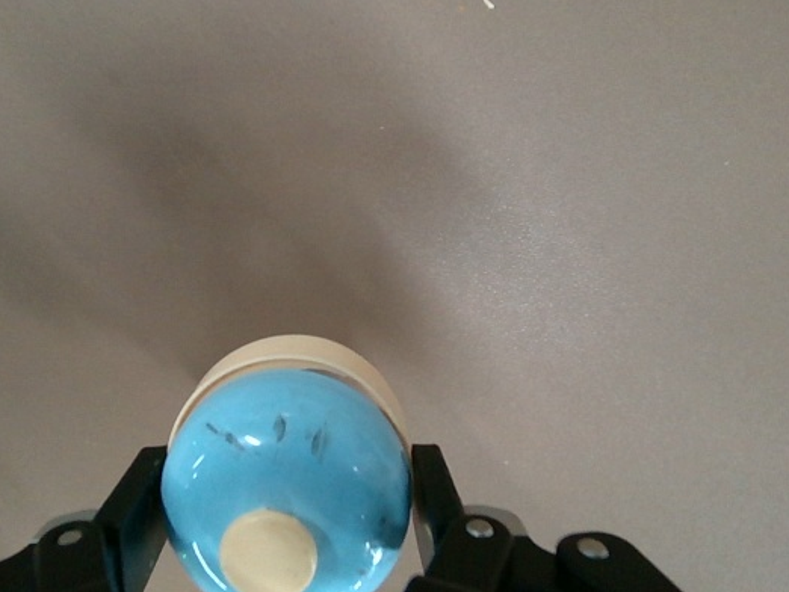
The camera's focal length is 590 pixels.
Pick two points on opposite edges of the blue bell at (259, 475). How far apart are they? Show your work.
True span ≈ 5.6 cm
Edges: (162, 475), (410, 475)
Span in the image = 410 - 162 = 248 px
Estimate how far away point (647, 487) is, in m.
0.21
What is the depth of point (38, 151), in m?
0.21
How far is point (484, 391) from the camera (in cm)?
21.4
